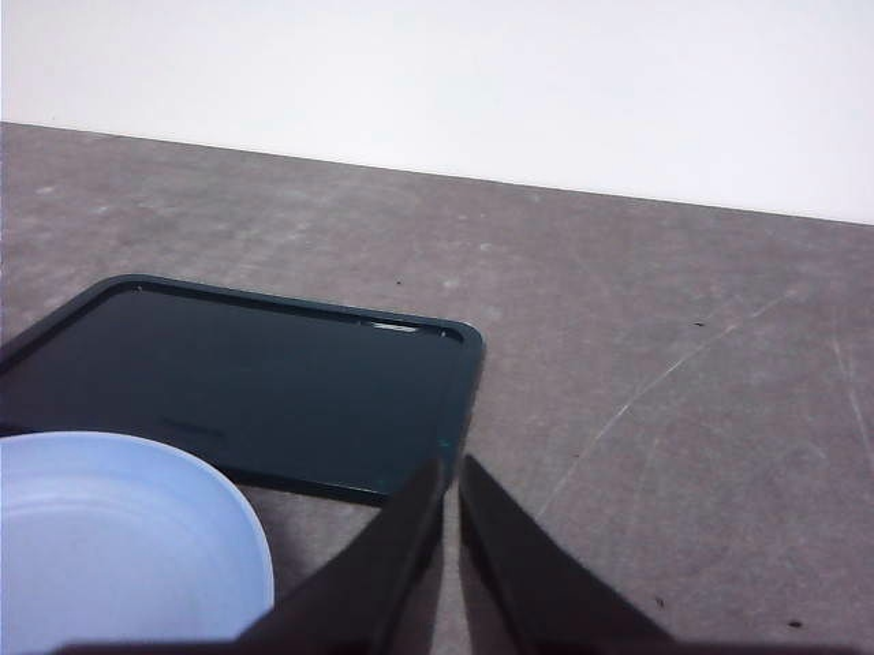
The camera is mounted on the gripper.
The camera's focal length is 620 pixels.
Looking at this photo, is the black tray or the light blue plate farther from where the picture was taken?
In this photo, of the black tray and the light blue plate, the more distant one is the black tray.

